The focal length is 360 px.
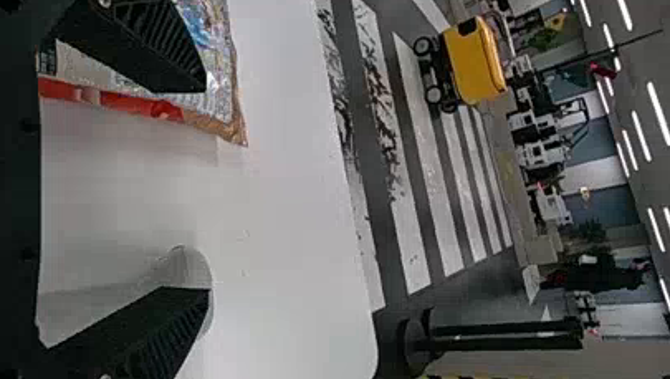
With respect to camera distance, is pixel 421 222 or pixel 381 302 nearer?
pixel 381 302

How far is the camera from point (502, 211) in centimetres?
552.8

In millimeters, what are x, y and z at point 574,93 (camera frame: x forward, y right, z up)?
(10890, 7427, 2975)

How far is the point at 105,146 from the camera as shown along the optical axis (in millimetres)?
282

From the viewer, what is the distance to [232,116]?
34.3 centimetres

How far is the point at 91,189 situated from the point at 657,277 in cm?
1474.9

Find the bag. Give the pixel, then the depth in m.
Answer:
(220,48), 0.337 m

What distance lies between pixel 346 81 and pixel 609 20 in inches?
352.73

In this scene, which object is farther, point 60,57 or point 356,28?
point 356,28

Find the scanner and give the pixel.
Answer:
(184, 265)

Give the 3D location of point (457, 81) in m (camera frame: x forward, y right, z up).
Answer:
(3.526, 1.214, 1.067)

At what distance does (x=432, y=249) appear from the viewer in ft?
9.254

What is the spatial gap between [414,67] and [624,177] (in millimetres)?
11358

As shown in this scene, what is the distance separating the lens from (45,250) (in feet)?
0.776

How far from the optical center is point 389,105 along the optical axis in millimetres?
2791

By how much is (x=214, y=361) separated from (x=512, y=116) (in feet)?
29.874

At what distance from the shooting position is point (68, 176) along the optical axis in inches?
10.11

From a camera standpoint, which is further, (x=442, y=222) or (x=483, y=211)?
(x=483, y=211)

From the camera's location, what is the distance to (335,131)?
0.568 meters
